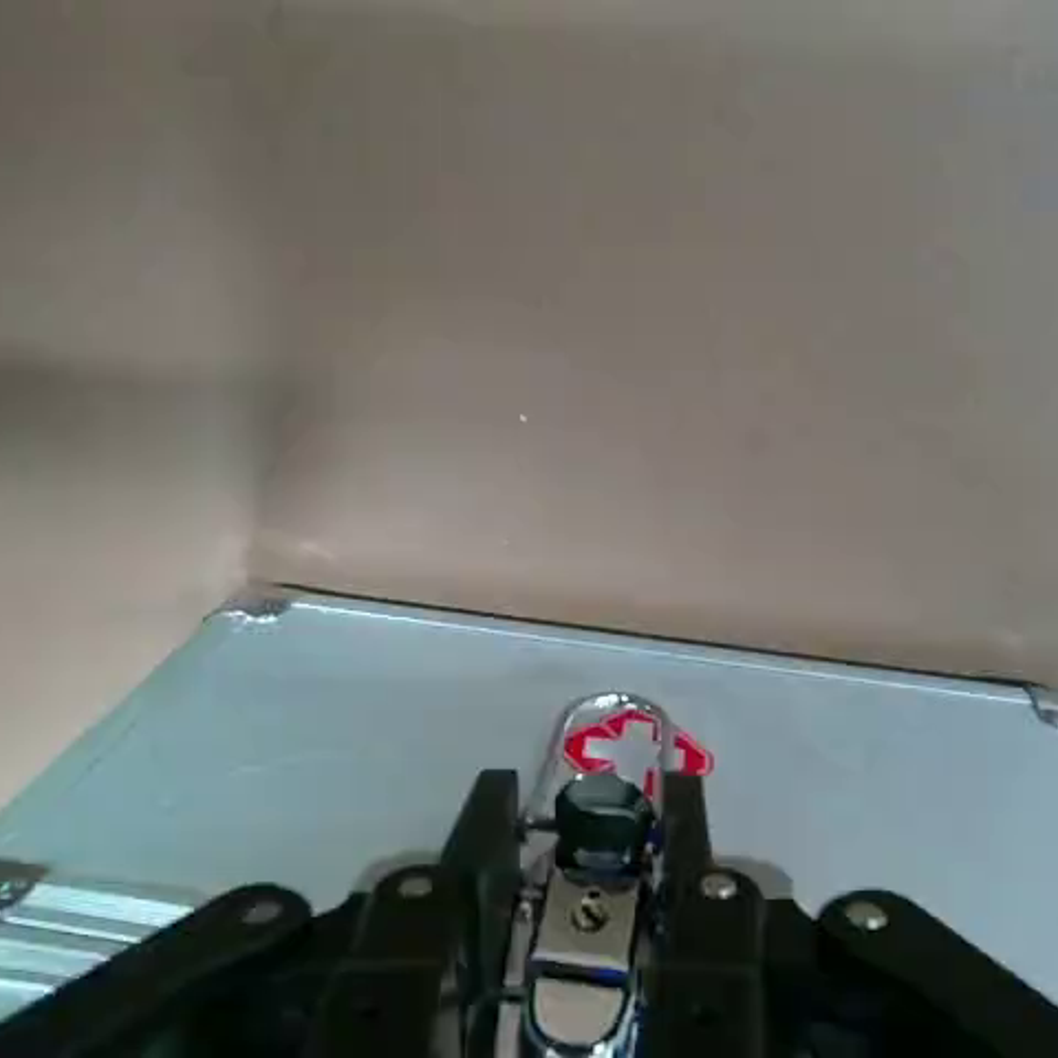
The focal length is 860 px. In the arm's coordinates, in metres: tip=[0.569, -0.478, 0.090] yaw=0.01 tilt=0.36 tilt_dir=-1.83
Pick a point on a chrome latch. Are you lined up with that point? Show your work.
Chrome latch: at (578, 984)
Spot straight below the gripper: (593, 818)
Gap right in the picture ≈ 0.003 m
Gap up in the picture ≈ -0.001 m
Picture right, in the arm's axes = (cos(yaw), sin(yaw)) = (cos(0.01), sin(0.01)) = (1.000, 0.010)
Picture up, in the arm's axes = (-sin(yaw), cos(yaw)) = (-0.010, 1.000)
Move = gap right * picture right + gap up * picture up = 0.003 * (1.000, 0.010) + (-0.001) * (-0.010, 1.000) = (0.003, -0.001) m
New position = tip + move = (0.569, -0.478) + (0.003, -0.001) = (0.572, -0.479) m
Distance to move = sqrt(0.003^2 + (-0.001)^2) = 0.003 m
Lined up (within 0.02 m)? 0.003 < 0.02, so yes
